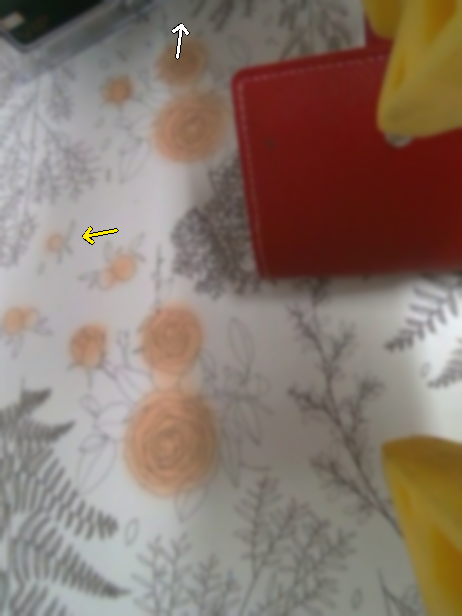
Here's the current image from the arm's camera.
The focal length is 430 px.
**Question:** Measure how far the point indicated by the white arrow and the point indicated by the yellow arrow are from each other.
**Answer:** 0.129 meters

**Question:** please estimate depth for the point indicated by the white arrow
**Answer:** 0.227 meters

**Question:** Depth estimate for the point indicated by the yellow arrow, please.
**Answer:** 0.208 meters

